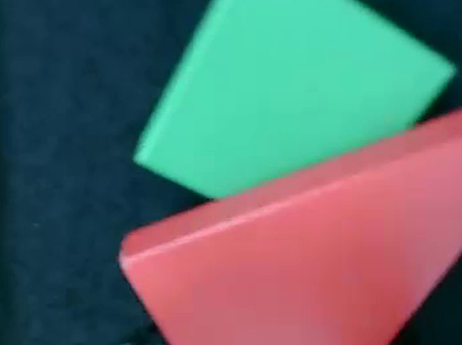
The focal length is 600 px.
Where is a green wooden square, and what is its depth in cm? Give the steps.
Position in the image: (293, 76)
Edge pixels: (189, 46), (370, 141)
Size in the image = √((370 - 189)² + (141 - 46)²) = 204 px
Physical size ≈ 3.2 cm
Depth = focal length × physical size / size in the image = 600 × 3.2 / 204 = 9.4 cm
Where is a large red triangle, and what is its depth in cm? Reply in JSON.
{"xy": [278, 287], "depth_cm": 10.4}
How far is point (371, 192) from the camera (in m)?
0.093
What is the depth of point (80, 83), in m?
0.100
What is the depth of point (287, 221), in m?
0.096
